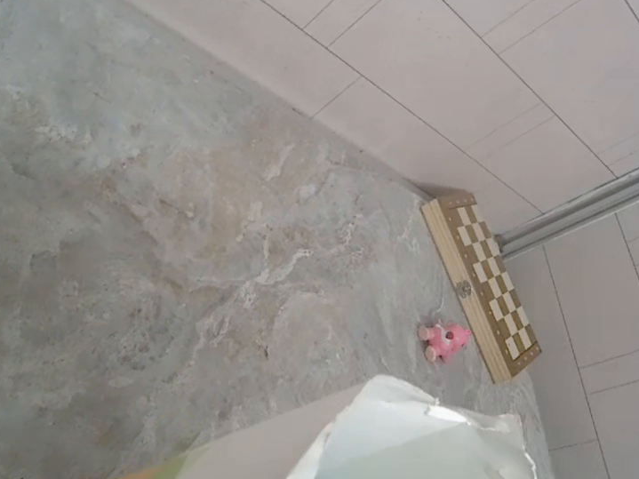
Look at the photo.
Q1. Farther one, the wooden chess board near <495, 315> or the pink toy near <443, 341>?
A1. The wooden chess board.

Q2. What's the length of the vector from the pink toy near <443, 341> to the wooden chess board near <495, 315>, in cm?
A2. 14.0 cm.

